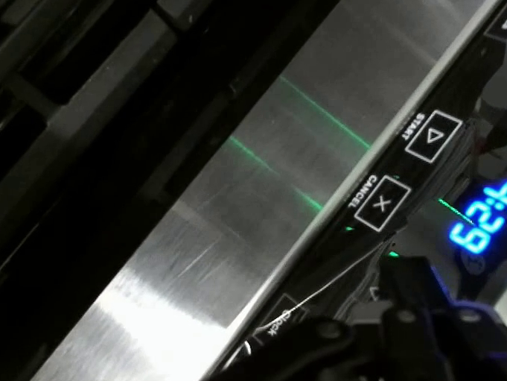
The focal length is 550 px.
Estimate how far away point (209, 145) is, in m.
0.326
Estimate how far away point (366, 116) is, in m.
0.206
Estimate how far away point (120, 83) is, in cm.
27.4
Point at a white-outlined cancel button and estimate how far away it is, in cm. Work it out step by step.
Pixel: (383, 203)
Endpoints: (366, 225), (398, 181)
Size in pixels = sqrt((398 - 366)^2 + (225 - 181)^2) = 54 px
Real size ≈ 1.9 cm
Distance = focal length * real size / size in pixels = 550 * 1.9 / 54 = 19.4 cm
